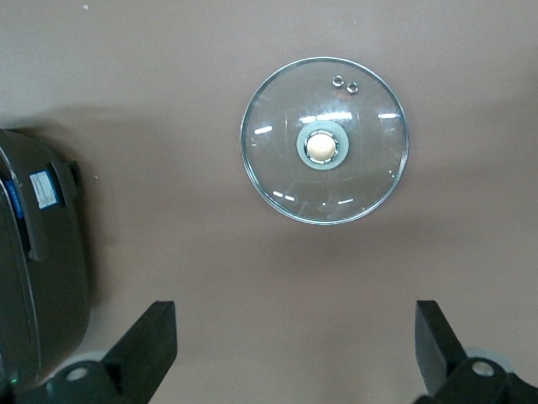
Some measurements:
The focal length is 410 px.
tool tip to the lid, distance please
[a] 55.5 centimeters [b] 38.5 centimeters [c] 26.6 centimeters
-> b
